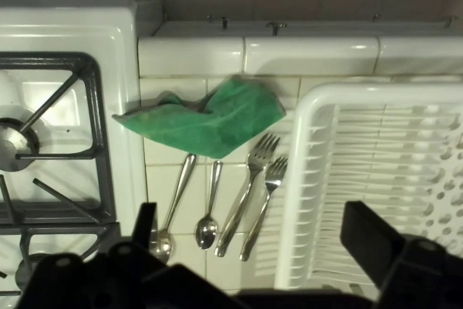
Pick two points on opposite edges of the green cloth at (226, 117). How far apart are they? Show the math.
True size ~ 15.5 cm
Edge pixels: (147, 137), (280, 104)
Size in pixels = sqrt((280 - 147)**2 + (137 - 104)**2) = 137 px
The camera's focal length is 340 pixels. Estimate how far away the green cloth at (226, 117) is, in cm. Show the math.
Distance = focal length * true size / size in pixels = 340 * 15.5 / 137 = 38.5 cm
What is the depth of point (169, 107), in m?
0.390
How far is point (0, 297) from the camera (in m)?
0.571
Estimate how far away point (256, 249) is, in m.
0.521
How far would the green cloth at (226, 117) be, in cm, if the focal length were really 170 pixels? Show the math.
Distance = focal length * true size / size in pixels = 170 * 15.5 / 137 = 19.2 cm
